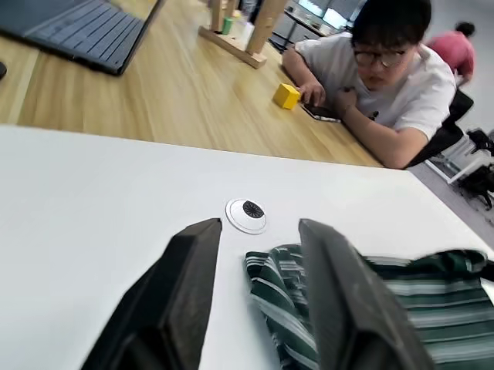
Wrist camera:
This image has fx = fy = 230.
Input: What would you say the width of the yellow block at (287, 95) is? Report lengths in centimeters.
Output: Approximately 6.6 cm
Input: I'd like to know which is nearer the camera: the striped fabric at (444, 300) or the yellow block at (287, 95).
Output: The striped fabric
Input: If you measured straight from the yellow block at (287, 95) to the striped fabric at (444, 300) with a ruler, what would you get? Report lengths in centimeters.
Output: Approximately 56.5 cm
